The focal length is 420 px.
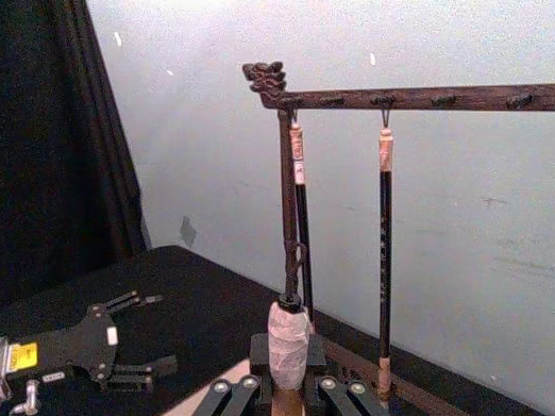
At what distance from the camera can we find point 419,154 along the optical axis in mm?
454

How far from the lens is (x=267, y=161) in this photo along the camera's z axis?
643 mm

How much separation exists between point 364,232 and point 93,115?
693 millimetres

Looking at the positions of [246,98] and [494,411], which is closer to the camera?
[494,411]

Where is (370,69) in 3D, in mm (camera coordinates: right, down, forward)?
(103, -153, 466)

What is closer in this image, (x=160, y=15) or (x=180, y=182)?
(x=160, y=15)

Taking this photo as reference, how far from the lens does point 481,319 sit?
18.12 inches

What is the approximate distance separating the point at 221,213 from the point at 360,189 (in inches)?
13.09

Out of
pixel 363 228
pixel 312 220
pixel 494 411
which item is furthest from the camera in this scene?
pixel 312 220

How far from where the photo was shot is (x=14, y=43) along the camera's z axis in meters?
0.830

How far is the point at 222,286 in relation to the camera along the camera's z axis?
2.469ft

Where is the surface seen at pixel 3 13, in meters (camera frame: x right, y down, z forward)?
(-0.540, -0.385, 0.810)

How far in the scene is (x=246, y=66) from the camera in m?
0.385

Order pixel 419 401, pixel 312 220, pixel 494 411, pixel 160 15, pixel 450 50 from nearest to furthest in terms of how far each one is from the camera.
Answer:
pixel 419 401, pixel 450 50, pixel 494 411, pixel 312 220, pixel 160 15

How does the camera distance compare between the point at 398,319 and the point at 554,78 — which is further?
the point at 398,319

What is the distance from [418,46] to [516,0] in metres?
0.091

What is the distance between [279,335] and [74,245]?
0.973 m

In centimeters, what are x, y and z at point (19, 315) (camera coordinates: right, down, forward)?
(-46.7, 19.5, 73.8)

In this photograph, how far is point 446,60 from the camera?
0.404m

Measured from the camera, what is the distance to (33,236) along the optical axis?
91.0 centimetres

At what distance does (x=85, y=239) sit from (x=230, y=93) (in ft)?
1.889

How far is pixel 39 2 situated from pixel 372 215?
2.678 ft

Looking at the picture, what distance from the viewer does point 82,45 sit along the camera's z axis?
2.955 ft
